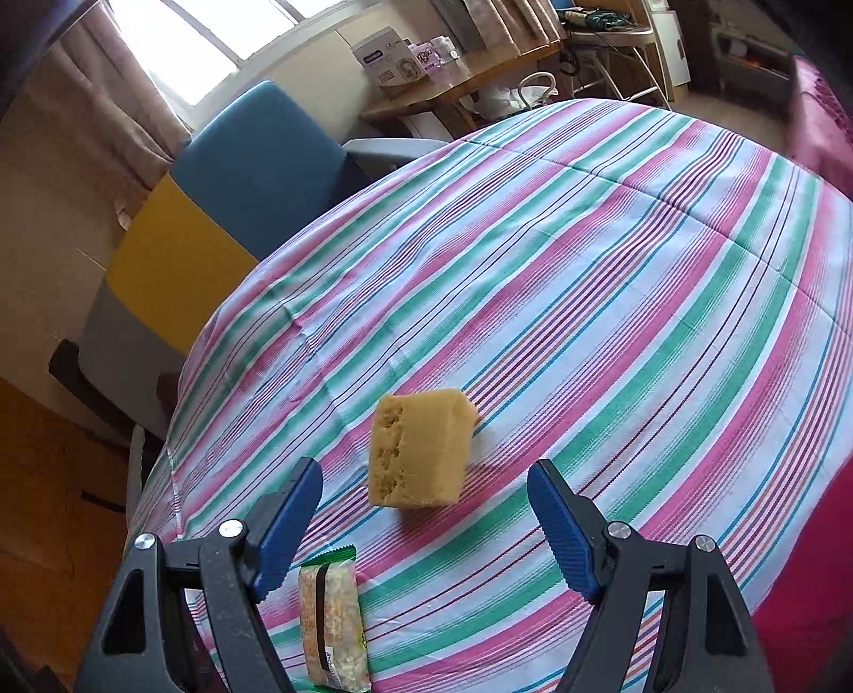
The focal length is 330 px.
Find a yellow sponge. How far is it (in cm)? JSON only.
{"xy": [421, 432], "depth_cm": 18.0}
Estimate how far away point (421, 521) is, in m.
0.190
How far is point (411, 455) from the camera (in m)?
0.179
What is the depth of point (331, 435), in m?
0.264
